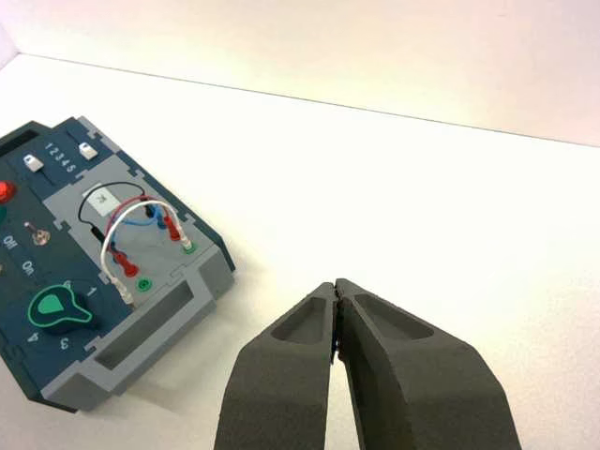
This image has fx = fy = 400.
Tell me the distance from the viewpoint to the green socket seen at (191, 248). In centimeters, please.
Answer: It's roughly 41.8 cm from the lens.
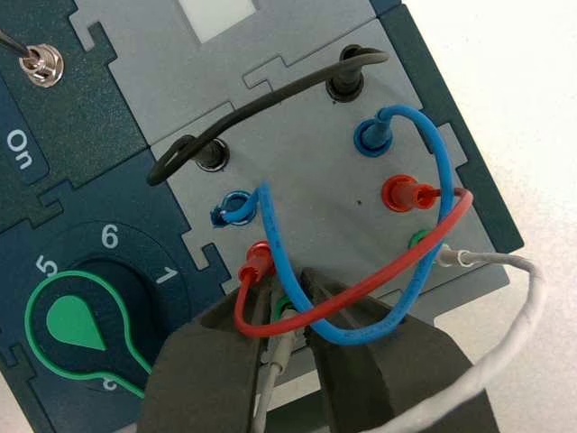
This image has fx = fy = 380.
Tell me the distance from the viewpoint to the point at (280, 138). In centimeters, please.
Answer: It's roughly 14.8 cm from the lens.
